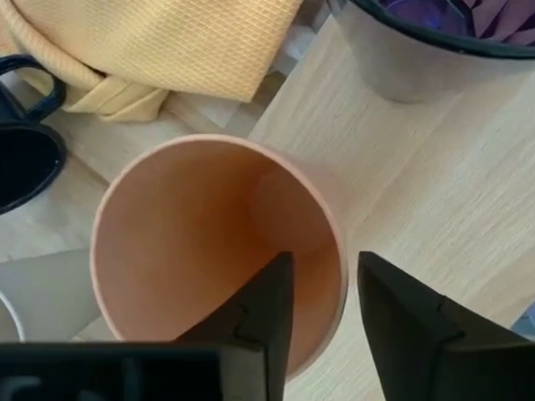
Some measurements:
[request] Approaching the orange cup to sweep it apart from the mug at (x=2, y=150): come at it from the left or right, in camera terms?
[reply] left
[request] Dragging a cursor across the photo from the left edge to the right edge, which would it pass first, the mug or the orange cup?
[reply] the mug
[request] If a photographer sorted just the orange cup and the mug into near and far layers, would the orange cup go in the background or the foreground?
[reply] the foreground
